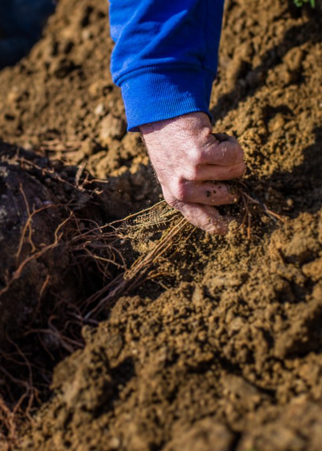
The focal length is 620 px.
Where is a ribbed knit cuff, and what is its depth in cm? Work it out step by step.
Location: (164, 93)
Edge pixels: (123, 100), (211, 84)
Apparent size = √((211 − 123)² + (100 − 84)²) = 89 px
True size ≈ 8.8 cm
Depth = focal length × true size / apparent size = 620 × 8.8 / 89 = 61.3 cm
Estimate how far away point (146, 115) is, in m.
0.61
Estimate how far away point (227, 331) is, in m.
0.56
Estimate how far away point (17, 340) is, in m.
0.60
